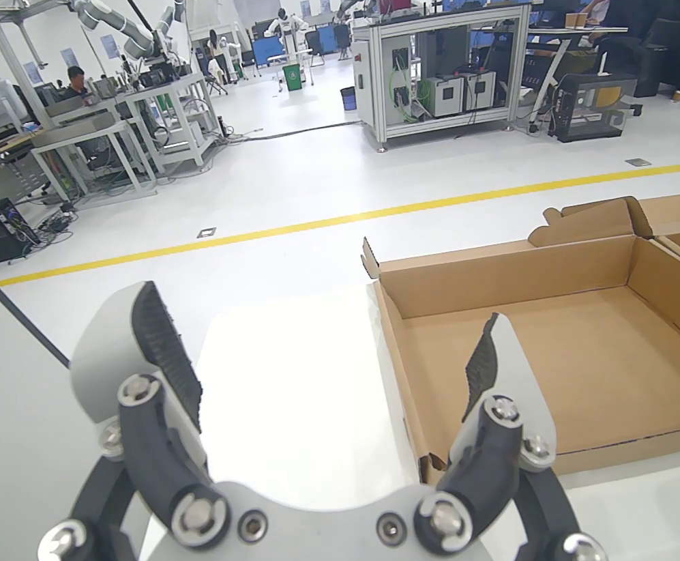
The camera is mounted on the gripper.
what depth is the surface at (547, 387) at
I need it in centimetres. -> 31.6
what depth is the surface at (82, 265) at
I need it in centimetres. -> 217.5
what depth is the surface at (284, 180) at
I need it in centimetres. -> 282.1
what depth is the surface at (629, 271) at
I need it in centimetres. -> 40.3
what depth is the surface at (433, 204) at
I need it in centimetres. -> 211.8
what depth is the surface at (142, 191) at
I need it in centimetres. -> 316.2
